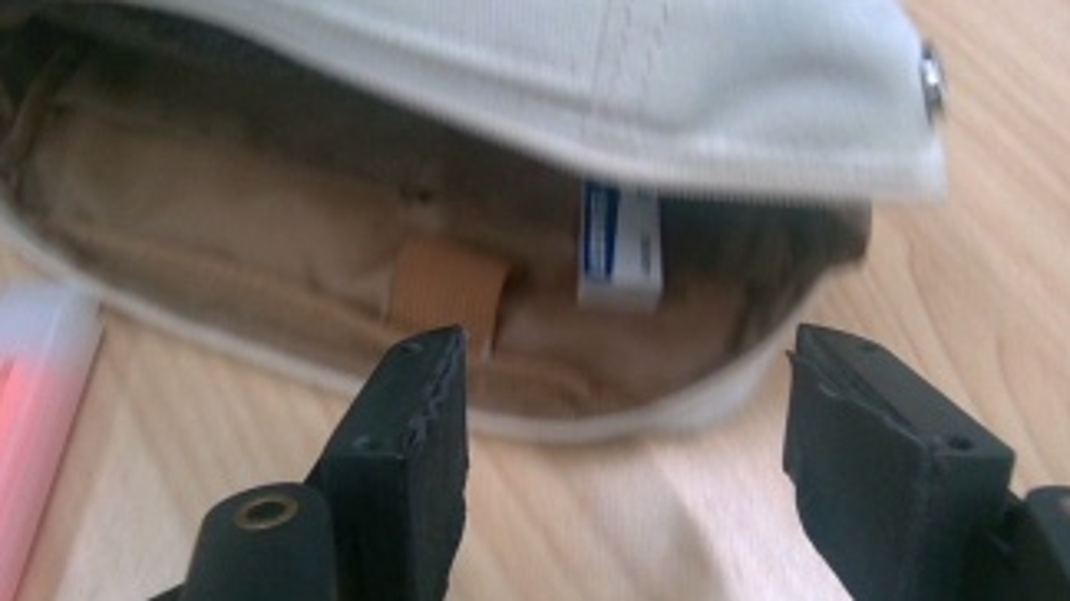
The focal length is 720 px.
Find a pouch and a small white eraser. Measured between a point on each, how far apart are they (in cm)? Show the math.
Pouch: pixel (292, 137), depth ≈ 18.6 cm
Small white eraser: pixel (619, 242), depth ≈ 15.5 cm
Difference across the image ≈ 8.8 cm
Depth difference = 18.6 - 15.5 = 3.1 cm
Straight-line distance = √(difference across the image² + depth difference²) = √(8.8² + 3.1²) = 9.3 cm
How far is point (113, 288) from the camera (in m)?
0.168
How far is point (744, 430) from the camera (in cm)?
15.8
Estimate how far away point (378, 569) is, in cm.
7.2
